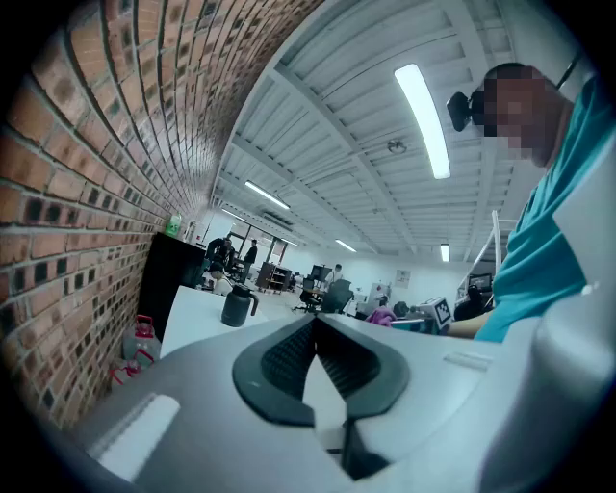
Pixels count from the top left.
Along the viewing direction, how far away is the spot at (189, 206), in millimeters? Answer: Roughly 1591 mm from the viewpoint.
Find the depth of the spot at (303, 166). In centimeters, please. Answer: Close to 249.6 cm.
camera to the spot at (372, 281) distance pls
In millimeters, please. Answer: 4279 mm, roughly.
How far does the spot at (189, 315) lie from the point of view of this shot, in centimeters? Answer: Its depth is about 55.1 cm.
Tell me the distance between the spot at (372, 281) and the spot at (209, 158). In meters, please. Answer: 4.786 m
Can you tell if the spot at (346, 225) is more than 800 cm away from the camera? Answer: no
